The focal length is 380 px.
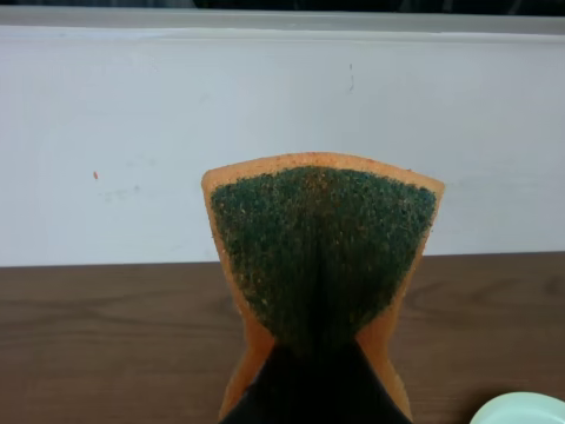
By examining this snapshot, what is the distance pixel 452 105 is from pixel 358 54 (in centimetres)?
15.0

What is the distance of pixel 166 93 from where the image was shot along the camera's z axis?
49.7 cm

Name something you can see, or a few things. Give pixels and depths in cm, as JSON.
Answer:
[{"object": "white wall", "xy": [312, 130], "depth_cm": 52.0}]

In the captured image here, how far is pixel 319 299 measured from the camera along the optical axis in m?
0.082

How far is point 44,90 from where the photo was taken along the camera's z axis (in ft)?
1.633

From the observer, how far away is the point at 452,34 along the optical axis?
0.458 meters

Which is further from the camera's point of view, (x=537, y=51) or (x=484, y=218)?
(x=484, y=218)

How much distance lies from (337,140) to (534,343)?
15.50 inches

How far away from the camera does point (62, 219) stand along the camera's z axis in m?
0.598

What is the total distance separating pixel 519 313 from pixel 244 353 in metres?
0.408

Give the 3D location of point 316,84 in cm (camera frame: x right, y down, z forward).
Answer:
(4.4, -16.4, 48.9)

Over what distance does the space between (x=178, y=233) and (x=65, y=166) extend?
0.178 meters

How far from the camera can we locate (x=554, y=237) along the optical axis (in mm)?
634

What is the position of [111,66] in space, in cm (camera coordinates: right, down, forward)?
(-20.7, -17.7, 48.2)

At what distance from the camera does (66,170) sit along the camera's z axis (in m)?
0.554

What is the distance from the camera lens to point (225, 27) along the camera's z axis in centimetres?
45.9

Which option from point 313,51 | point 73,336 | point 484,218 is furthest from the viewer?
point 484,218

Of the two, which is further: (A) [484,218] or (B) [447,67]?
(A) [484,218]
